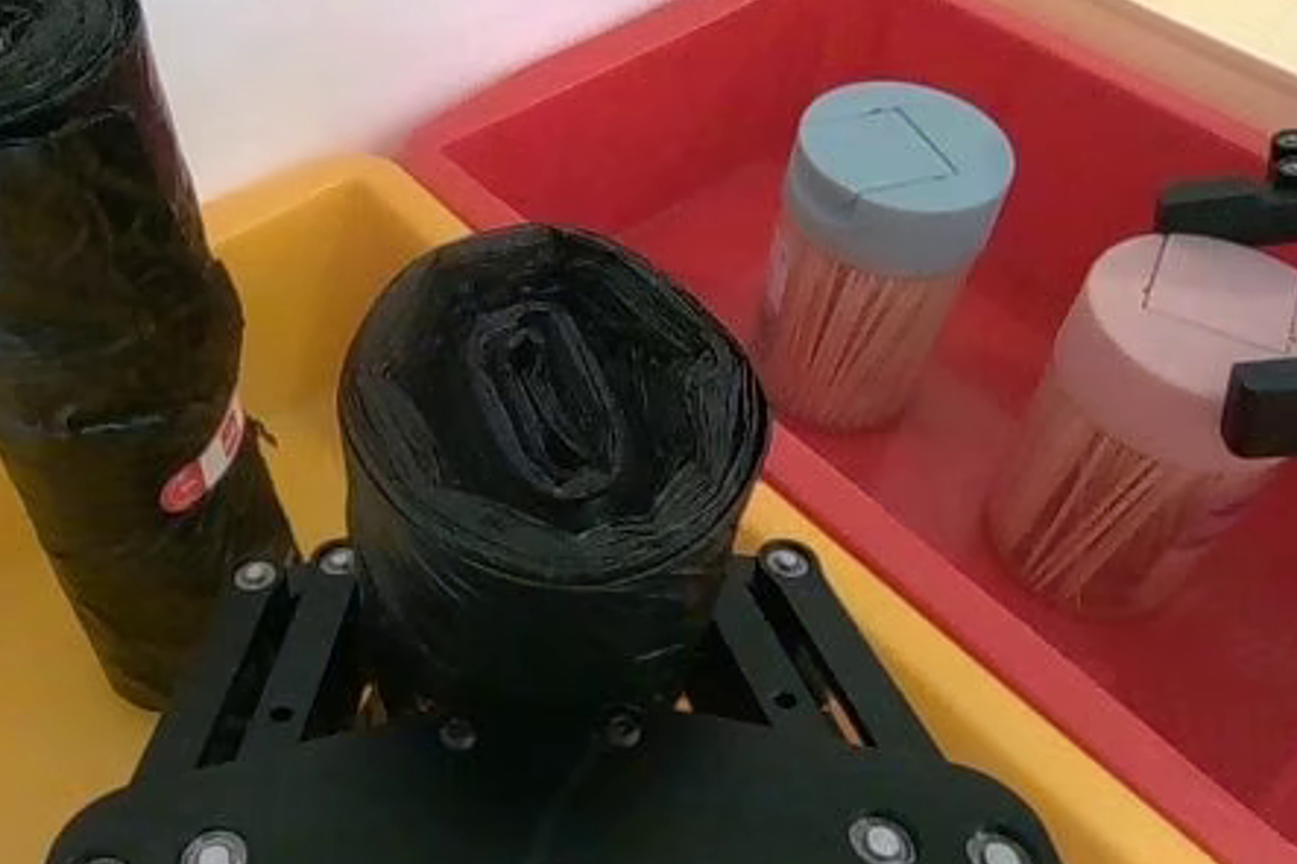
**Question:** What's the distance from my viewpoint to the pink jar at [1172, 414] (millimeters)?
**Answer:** 229 mm

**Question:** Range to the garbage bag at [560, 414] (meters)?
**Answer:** 0.113 m

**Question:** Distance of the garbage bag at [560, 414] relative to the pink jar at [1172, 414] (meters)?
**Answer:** 0.175 m

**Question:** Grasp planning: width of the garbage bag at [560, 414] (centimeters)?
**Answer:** 3.9 cm

